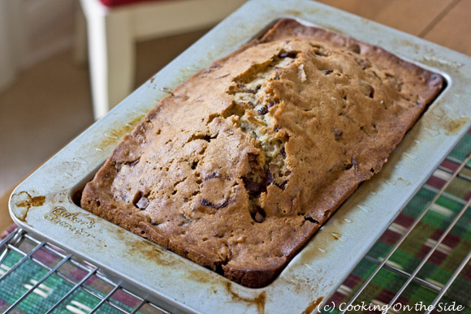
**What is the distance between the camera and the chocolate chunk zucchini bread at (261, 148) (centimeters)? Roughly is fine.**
Along the camera's viewing axis, the chocolate chunk zucchini bread at (261, 148) is 52 cm out.

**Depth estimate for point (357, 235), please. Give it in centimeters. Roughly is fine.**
The distance from the camera to point (357, 235) is 50 cm.

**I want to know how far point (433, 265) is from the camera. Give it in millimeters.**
Point (433, 265) appears at a camera distance of 593 mm.

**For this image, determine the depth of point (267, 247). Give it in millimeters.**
Point (267, 247) has a depth from the camera of 493 mm.

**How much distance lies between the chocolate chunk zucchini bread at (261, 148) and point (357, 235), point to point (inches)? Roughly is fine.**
Going straight from the chocolate chunk zucchini bread at (261, 148) to point (357, 235) covers 3 in.

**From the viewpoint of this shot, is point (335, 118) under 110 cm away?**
Yes

